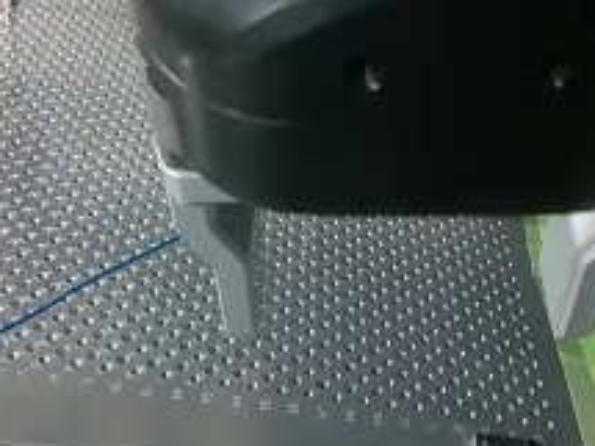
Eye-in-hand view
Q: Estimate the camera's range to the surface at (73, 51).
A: Somewhere near 35.0 inches.
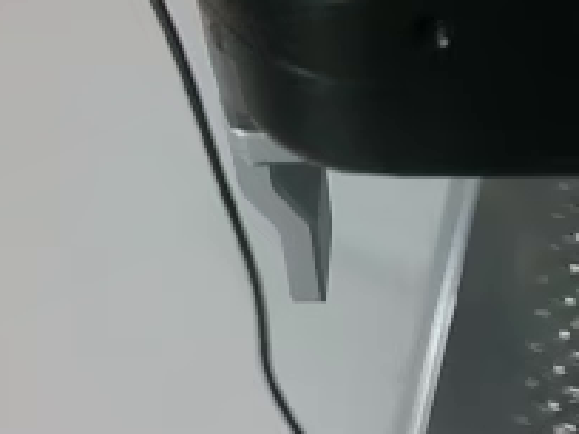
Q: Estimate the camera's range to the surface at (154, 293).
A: Somewhere near 17.0 inches.
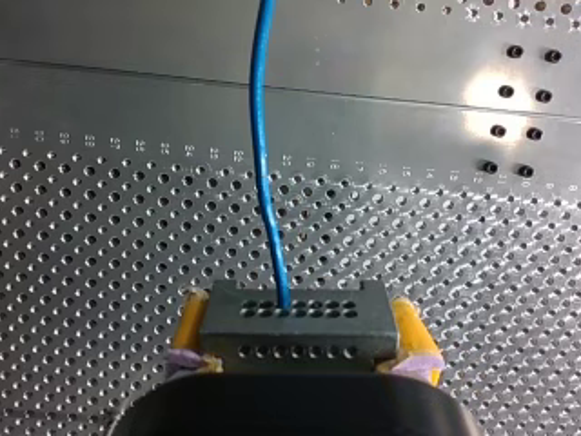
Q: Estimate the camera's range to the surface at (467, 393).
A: Somewhere near 20.5 inches.
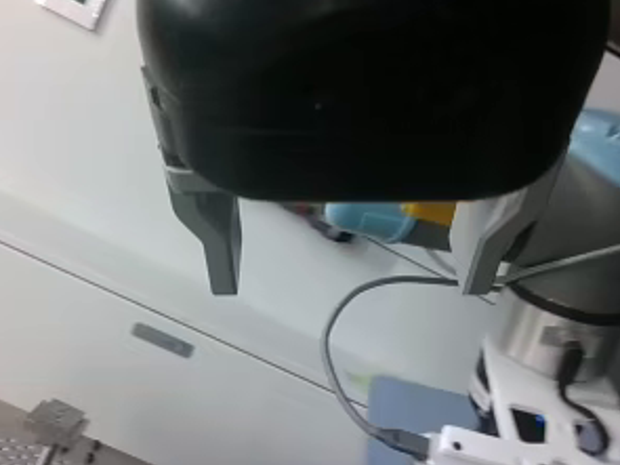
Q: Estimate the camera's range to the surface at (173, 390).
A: Somewhere near 45.3 inches.
